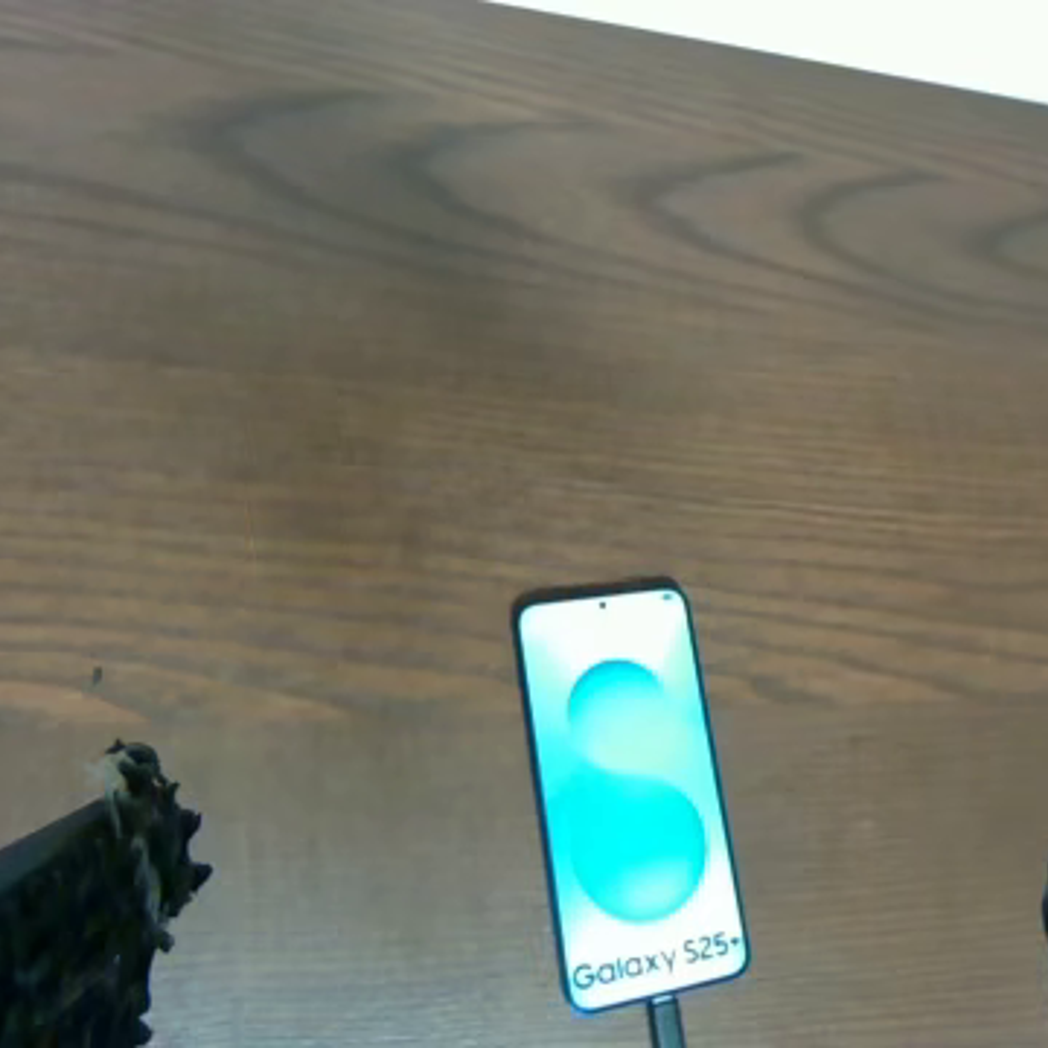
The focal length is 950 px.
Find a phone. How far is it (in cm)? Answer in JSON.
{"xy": [627, 769], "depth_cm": 37.7}
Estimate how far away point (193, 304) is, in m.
0.387
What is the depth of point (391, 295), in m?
0.412
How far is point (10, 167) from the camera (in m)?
0.381
